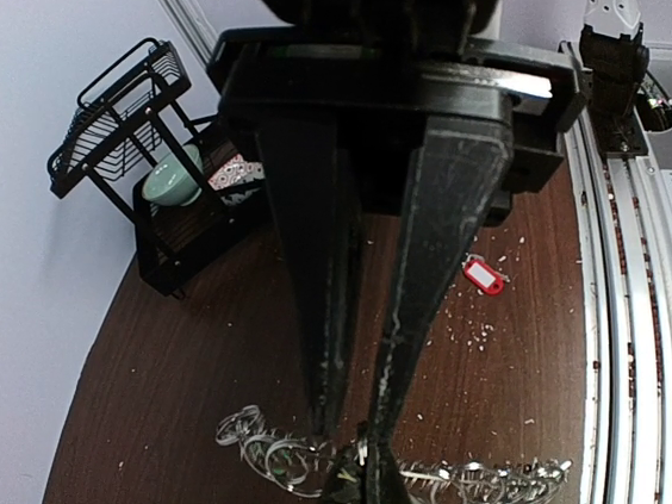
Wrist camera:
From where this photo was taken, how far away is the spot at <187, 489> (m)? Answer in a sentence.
The spot at <187, 489> is at a depth of 0.384 metres.
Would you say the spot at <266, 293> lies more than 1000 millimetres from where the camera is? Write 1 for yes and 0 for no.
0
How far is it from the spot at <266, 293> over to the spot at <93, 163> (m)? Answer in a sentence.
distance from the spot at <266, 293> to the spot at <93, 163> is roughly 0.263 metres
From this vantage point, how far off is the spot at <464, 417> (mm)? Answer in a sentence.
Along the camera's viewing axis, the spot at <464, 417> is 331 millimetres out.
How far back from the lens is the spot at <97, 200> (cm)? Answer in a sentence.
The range from the camera to the spot at <97, 200> is 61.1 centimetres.
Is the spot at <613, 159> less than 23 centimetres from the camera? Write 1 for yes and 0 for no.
0
